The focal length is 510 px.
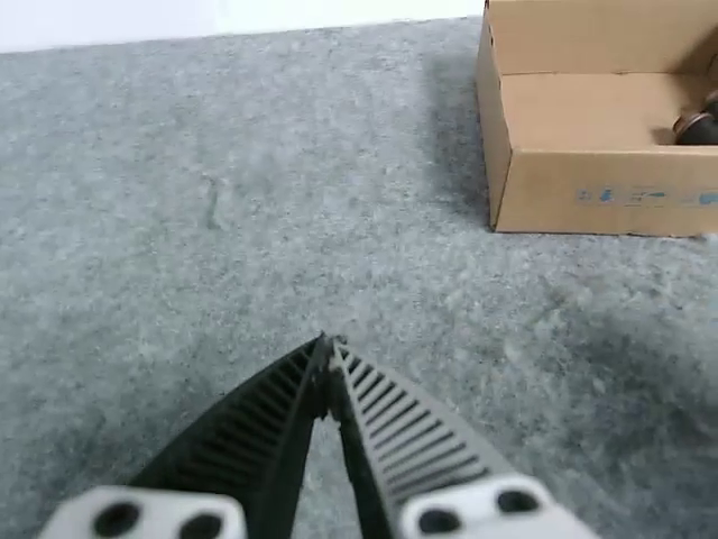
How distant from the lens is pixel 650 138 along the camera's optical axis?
292mm

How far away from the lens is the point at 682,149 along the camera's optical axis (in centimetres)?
21.0

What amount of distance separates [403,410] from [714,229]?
217 mm

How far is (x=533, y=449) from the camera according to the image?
0.187m

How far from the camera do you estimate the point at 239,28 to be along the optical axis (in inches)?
16.40

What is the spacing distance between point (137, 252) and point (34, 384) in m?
0.079

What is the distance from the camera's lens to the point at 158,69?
15.21 inches

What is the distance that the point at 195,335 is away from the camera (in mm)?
230

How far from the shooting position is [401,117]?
32.5 cm

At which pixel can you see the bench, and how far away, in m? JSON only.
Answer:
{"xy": [169, 224], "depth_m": 0.278}

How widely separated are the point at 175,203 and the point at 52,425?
0.131m

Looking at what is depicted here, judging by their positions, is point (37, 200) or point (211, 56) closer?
point (37, 200)

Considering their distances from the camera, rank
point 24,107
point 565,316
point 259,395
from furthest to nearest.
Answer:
point 24,107 → point 565,316 → point 259,395

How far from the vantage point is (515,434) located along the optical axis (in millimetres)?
191

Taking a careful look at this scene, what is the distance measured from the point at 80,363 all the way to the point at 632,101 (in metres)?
0.340

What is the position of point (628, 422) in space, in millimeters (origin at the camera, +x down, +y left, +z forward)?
(58, -101, 191)

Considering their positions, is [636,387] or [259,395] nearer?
[259,395]

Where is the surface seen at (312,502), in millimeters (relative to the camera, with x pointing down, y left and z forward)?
(83, 17, 181)
